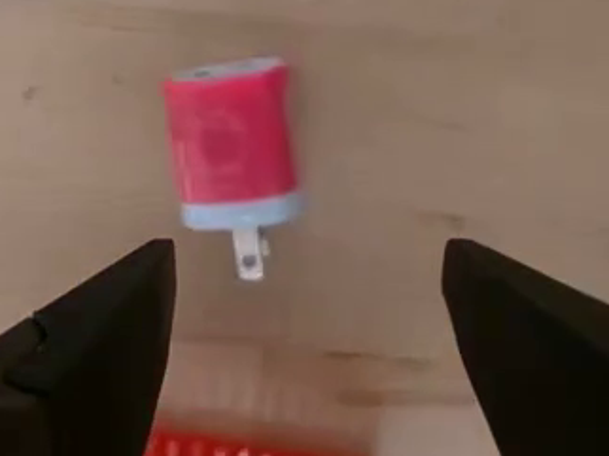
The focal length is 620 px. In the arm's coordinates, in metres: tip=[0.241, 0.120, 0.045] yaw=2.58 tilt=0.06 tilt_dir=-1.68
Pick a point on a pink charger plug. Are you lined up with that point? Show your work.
Pink charger plug: pixel (229, 146)
Where the gripper would land: (305, 161)
Error right in the image ≈ -0.018 m
Error up in the image ≈ 0.012 m
Image right, in the arm's axes = (cos(yaw), sin(yaw)) = (cos(2.58), sin(2.58)) = (-0.846, 0.533)
Image up, in the arm's axes = (-sin(yaw), cos(yaw)) = (-0.533, -0.846)
Move = error right · image right + error up · image up = -0.018 · (-0.846, 0.533) + 0.012 · (-0.533, -0.846) = (0.009, -0.020) m
Goal = tip + move = (0.241, 0.120) + (0.009, -0.020) = (0.250, 0.100) m
Distance to move = √(0.009² + (-0.020)²) = 0.022 m
Lined up (within 0.02 m)? 0.022 ≥ 0.02, so no
